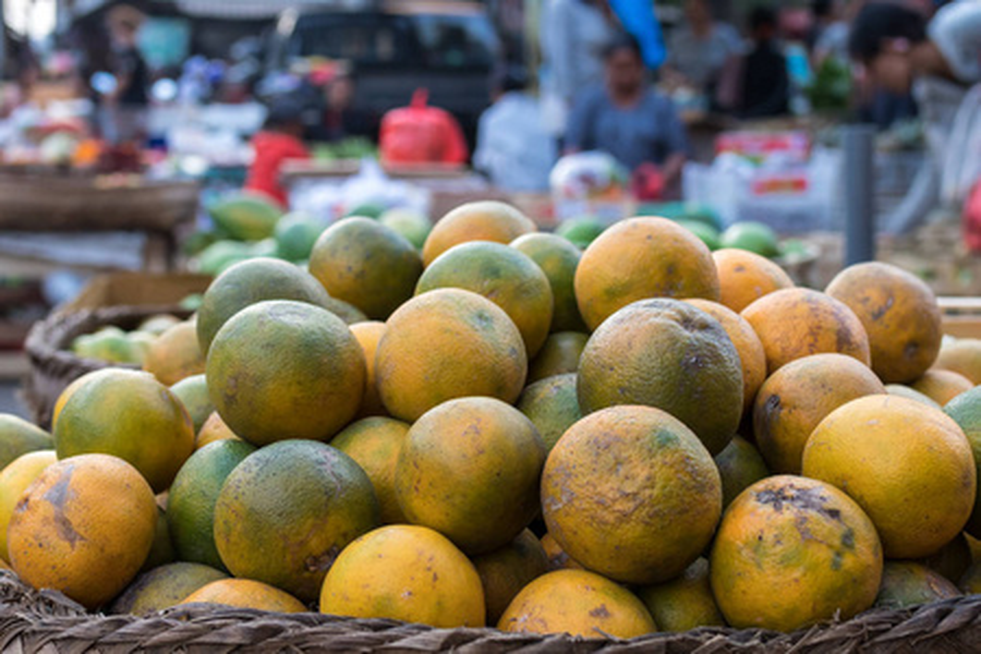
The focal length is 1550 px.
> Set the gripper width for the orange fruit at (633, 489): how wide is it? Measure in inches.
The orange fruit at (633, 489): about 2.8 inches.
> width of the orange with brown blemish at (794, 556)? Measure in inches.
About 2.7 inches, judging by the image.
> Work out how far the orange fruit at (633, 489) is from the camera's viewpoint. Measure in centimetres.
Estimated at 63.9 centimetres.
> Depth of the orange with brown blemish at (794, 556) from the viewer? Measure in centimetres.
63.3 centimetres.
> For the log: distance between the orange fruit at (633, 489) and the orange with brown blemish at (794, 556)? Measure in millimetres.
roughly 71 millimetres
